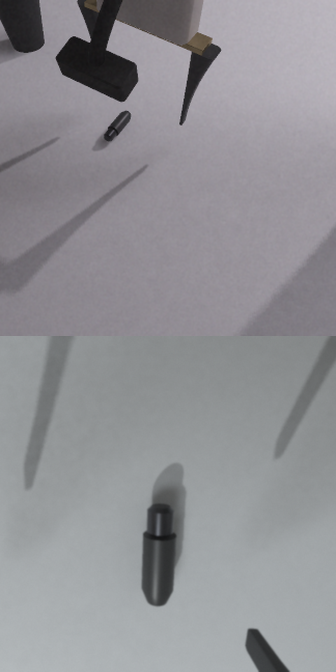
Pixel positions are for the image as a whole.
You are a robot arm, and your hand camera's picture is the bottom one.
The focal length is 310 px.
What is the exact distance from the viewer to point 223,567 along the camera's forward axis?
169 millimetres

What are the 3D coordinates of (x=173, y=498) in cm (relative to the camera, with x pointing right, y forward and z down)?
(0.2, 15.1, -0.3)

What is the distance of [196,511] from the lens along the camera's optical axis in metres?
0.156

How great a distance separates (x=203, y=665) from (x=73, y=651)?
76 millimetres

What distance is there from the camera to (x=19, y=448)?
0.126 meters

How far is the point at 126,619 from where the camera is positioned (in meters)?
0.162

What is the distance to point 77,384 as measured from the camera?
0.413 ft

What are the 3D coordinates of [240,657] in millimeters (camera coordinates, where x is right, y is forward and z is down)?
(41, 188, 90)

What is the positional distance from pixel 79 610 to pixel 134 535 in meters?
0.049

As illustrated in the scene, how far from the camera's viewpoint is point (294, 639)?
0.194 meters

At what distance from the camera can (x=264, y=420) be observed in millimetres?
153

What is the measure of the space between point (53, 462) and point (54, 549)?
4.2 cm

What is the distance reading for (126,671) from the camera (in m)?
0.171
